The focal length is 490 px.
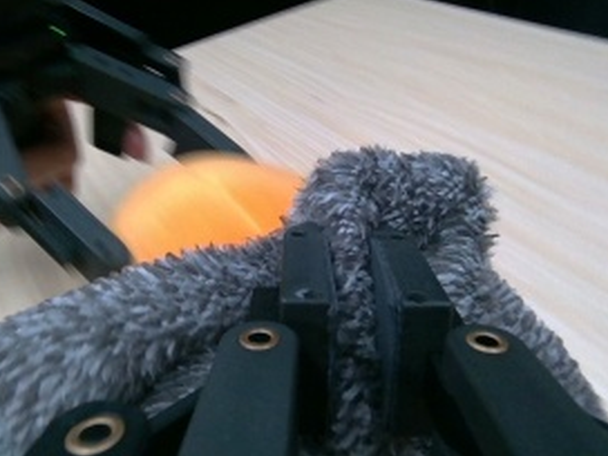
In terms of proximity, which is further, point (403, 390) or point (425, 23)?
point (425, 23)

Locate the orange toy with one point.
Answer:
(202, 215)

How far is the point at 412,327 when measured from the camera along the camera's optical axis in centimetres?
7.3

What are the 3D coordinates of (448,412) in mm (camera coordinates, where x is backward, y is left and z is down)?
(-67, -20, 25)

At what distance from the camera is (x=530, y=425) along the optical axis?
5.3 cm

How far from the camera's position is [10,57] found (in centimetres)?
17.4

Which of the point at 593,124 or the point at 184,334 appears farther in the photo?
the point at 593,124

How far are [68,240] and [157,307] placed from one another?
7.9 centimetres

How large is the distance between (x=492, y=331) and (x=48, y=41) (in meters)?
0.191

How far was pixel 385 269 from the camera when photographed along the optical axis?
0.084 meters

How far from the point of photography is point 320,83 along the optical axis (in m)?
0.452

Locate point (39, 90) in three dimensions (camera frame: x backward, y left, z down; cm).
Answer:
(-19.4, 10.8, -5.6)

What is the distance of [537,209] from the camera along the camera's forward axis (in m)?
0.290

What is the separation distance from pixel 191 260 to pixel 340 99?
0.353 m

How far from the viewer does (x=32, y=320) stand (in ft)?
0.276

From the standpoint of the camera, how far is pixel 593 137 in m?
0.342

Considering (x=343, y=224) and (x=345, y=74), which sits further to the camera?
(x=345, y=74)

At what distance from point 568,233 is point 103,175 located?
1.050 ft
